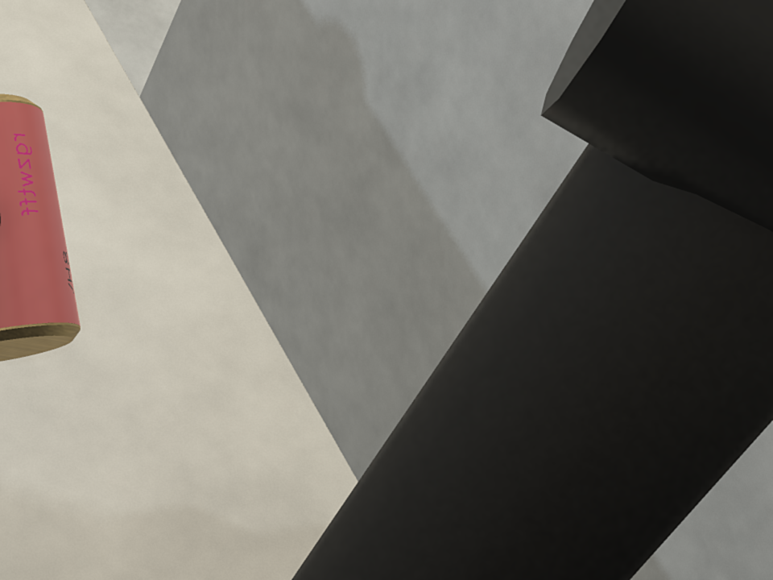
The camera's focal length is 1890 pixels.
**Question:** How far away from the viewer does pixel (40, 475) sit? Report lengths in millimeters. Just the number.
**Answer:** 988

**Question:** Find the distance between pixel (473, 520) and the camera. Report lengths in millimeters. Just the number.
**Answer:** 514

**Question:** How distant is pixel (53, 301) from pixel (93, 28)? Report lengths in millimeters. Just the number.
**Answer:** 423

